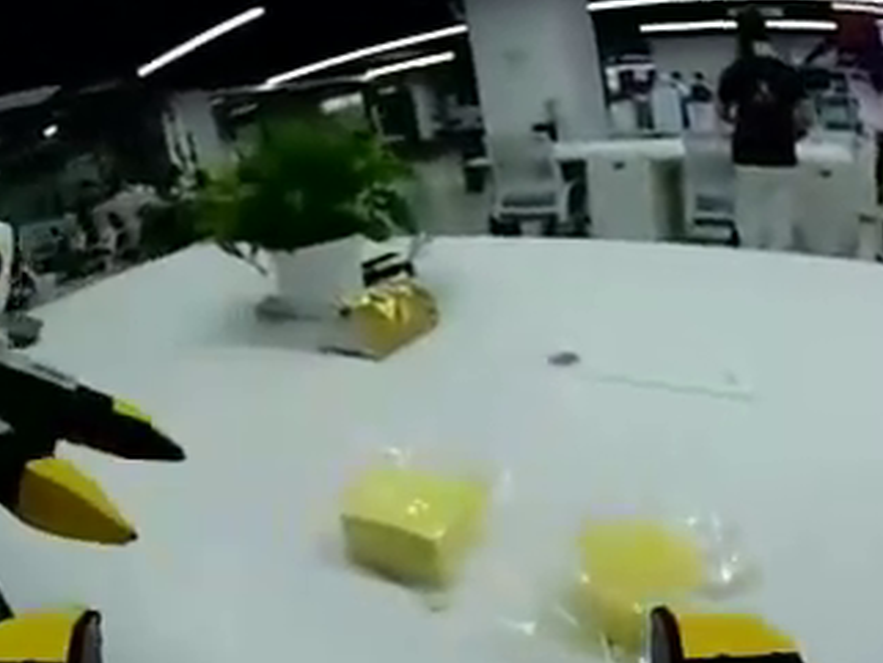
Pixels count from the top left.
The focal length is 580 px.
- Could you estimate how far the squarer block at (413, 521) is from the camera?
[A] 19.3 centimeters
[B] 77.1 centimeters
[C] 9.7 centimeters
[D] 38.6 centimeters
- [D]
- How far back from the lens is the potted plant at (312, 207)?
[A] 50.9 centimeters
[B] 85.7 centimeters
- [B]
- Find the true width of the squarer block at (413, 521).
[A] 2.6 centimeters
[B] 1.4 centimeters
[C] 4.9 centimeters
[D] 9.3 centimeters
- [D]
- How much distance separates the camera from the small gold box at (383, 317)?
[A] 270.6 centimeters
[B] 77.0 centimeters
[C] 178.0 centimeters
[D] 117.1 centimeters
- [B]
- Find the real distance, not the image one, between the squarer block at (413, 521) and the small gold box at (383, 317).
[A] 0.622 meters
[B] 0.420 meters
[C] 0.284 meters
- [B]
